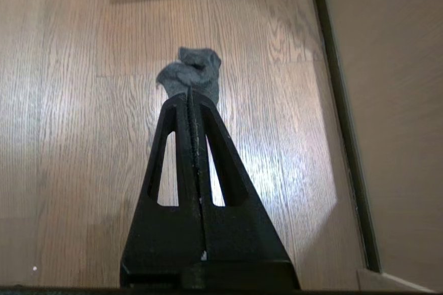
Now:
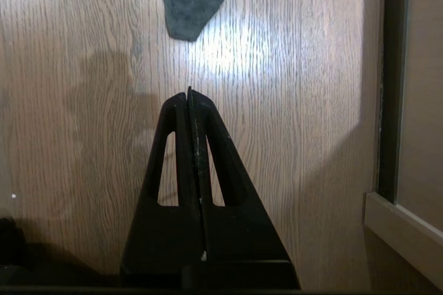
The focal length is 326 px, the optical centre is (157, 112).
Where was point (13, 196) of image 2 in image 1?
[34, 268]
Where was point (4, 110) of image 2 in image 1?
[41, 188]
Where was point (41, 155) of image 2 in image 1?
[65, 228]
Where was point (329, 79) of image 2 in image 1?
[305, 165]
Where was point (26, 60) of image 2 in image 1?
[64, 148]
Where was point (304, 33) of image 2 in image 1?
[280, 129]
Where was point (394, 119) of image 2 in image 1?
[363, 194]
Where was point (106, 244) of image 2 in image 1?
out of view
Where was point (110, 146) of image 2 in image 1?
[125, 220]
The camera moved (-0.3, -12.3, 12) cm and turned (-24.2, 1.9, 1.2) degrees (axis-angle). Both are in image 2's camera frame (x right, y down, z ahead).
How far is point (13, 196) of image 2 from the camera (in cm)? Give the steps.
In image 1: (34, 268)
Lens distortion: small
With the camera's turn undone = (34, 268) rotated by (24.2, -1.9, -1.2) degrees = (36, 123)
Parallax in y = 123 − 196 = -73 px
Pixels from centre = 123 − 112 = 11 px
Depth = (focal length × move down − pixels from centre × move ahead) ÷ parallax = (326 × (-12.3) − 11 × 12) ÷ (-73) = (-4009.8 − 132) ÷ (-73) = -4141.8 ÷ (-73) = 56.7 cm
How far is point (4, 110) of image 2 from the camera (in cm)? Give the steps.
In image 1: (41, 188)
Lens distortion: small
With the camera's turn undone = (41, 188) rotated by (24.2, -1.9, -1.2) degrees = (30, 51)
Parallax in y = 51 − 110 = -59 px
Pixels from centre = 51 − 112 = -61 px
Depth = (focal length × move down − pixels from centre × move ahead) ÷ parallax = (326 × (-12.3) − (-61) × 12) ÷ (-59) = (-4009.8 − (-732)) ÷ (-59) = -3277.8 ÷ (-59) = 55.6 cm
